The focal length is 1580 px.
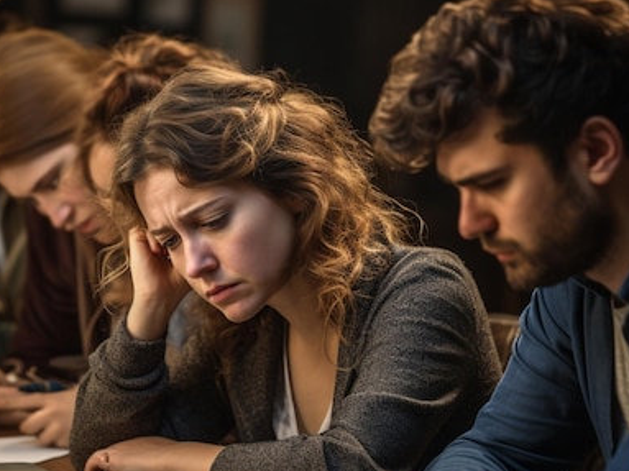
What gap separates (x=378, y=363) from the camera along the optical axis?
80.2 inches

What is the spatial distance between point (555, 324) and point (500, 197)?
0.99 ft

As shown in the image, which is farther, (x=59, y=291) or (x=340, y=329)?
(x=59, y=291)

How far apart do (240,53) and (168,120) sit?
4.76 meters

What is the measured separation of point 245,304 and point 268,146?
8.5 inches

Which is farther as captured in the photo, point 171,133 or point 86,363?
point 86,363

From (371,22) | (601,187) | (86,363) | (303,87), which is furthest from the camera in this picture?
(371,22)

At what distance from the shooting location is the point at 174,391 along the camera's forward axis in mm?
2352

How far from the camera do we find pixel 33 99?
3092 millimetres

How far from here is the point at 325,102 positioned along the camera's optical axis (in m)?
2.40

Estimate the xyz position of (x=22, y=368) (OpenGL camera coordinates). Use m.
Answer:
(-0.60, -0.27, -3.24)

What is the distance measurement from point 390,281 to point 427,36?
1.73ft

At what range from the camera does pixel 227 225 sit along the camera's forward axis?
2073 mm

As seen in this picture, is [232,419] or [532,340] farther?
[232,419]

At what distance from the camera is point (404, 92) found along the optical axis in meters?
1.67

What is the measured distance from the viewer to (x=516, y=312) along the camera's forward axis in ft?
20.0

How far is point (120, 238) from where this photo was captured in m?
2.53

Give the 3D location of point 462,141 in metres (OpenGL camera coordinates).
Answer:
(0.15, 0.10, -1.63)

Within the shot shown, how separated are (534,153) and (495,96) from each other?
0.23 feet

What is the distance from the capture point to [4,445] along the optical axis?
2.57 m

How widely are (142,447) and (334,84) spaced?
185 inches

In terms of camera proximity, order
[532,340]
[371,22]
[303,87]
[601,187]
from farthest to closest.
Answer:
[371,22]
[303,87]
[532,340]
[601,187]

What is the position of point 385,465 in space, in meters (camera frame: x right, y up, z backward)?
(0.09, -0.29, -1.97)
